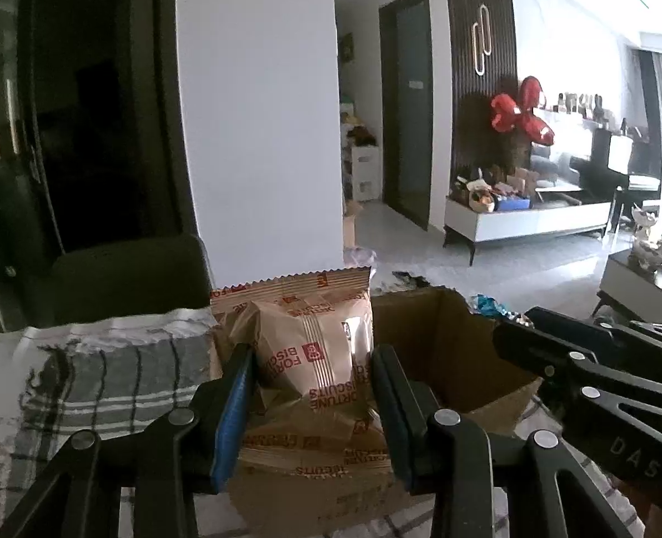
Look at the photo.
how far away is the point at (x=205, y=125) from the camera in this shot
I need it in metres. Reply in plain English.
Roughly 1.1 meters.
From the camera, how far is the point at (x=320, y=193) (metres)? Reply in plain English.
About 1.4 meters from the camera.
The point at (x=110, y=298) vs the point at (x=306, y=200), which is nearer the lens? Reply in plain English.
The point at (x=110, y=298), it seems.
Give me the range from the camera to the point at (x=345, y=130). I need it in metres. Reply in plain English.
That's 3.6 meters.
